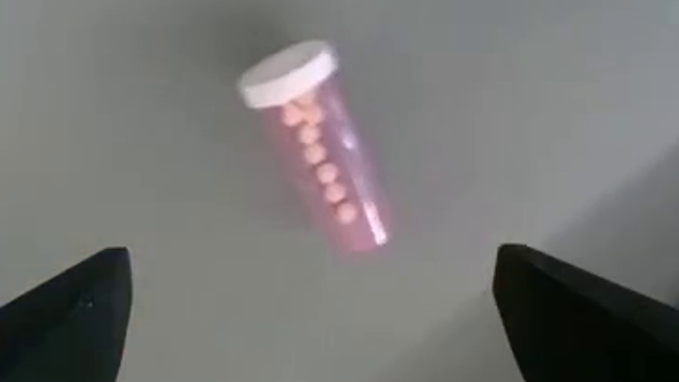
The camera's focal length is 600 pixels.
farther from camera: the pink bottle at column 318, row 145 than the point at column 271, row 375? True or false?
False
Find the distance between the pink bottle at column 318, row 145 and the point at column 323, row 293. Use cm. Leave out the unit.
5.3
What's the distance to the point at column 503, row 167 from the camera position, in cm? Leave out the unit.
20.9
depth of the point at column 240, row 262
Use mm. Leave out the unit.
188
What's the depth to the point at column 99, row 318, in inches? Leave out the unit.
3.4
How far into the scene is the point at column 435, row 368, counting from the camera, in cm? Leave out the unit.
22.7
